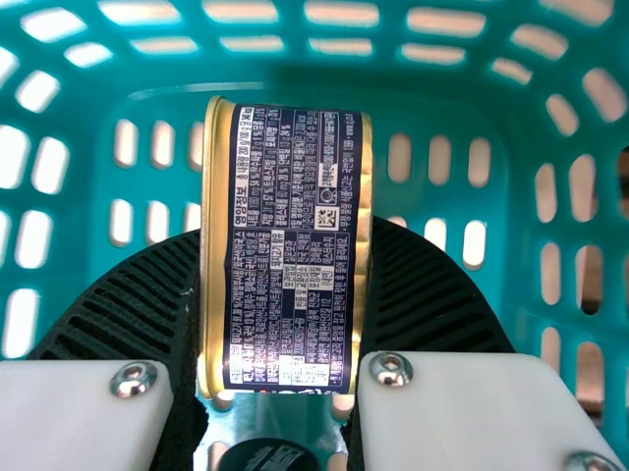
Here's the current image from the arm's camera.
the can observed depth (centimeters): 11
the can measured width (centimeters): 5
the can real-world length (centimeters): 8
